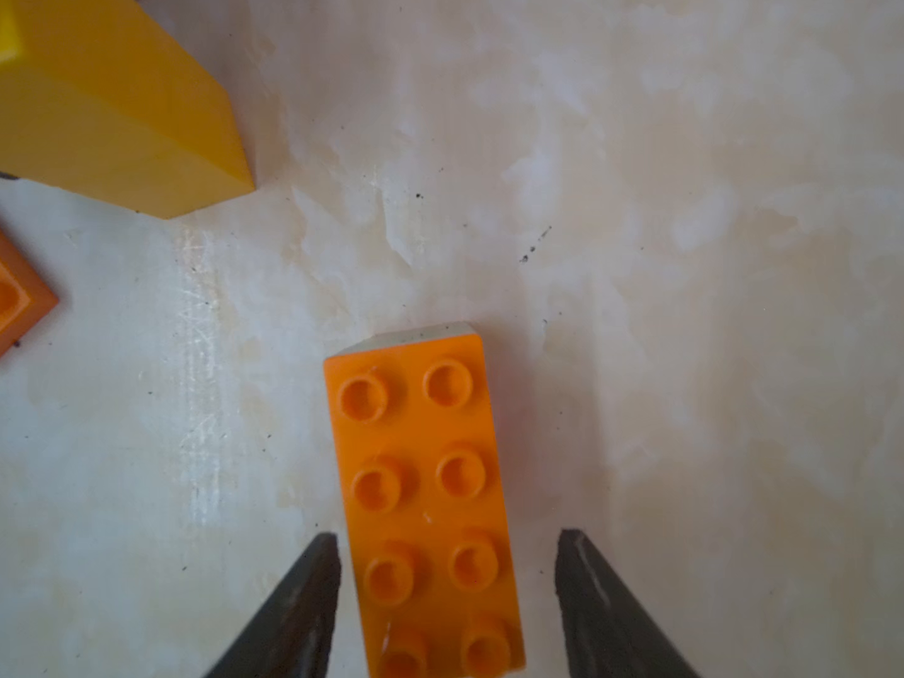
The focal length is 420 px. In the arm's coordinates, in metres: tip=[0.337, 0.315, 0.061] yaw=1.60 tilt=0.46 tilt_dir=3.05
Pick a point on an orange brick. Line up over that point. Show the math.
Orange brick: at (409, 402)
Going straight down, the gripper lands at: (446, 559)
Error right in the image ≈ -0.008 m
Error up in the image ≈ 0.035 m
Image right, in the arm's axes = (cos(yaw), sin(yaw)) = (cos(1.60), sin(1.60)) = (-0.029, 1.000)
Image up, in the arm's axes = (-sin(yaw), cos(yaw)) = (-1.000, -0.029)
Move = error right × image right + error up × image up = -0.008 × (-0.029, 1.000) + 0.035 × (-1.000, -0.029) = (-0.035, -0.009) m
New position = tip + move = (0.337, 0.315) + (-0.035, -0.009) = (0.302, 0.306) m
Length of the move = √((-0.035)² + (-0.009)²) = 0.036 m
Lined up to begin with (within 0.02 m)? 0.036 ≥ 0.02, so no
